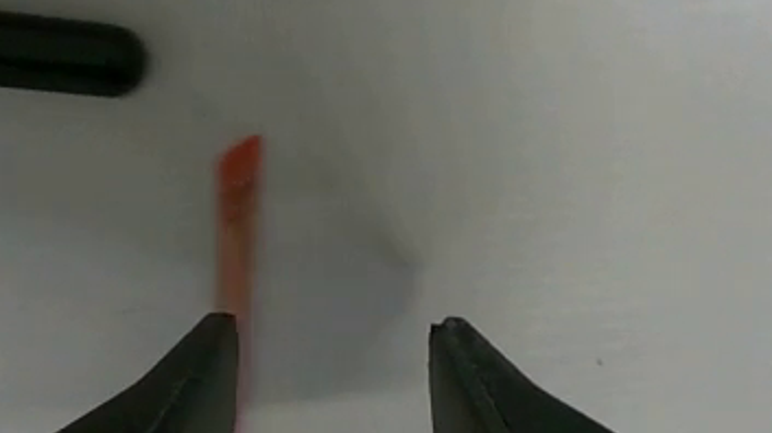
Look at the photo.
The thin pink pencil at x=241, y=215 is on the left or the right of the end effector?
Left, no doubt.
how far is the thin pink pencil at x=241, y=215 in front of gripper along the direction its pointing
Approximately 1.8 cm.
